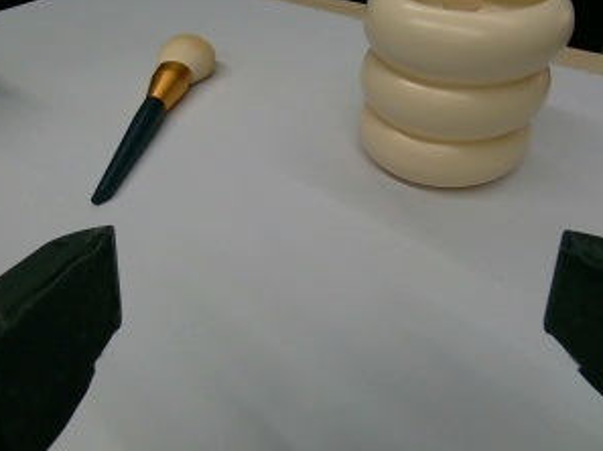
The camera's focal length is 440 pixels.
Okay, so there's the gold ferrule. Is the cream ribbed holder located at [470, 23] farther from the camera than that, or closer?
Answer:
closer
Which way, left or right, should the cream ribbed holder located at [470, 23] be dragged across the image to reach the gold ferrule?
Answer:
left
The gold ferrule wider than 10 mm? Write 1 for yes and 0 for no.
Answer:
1
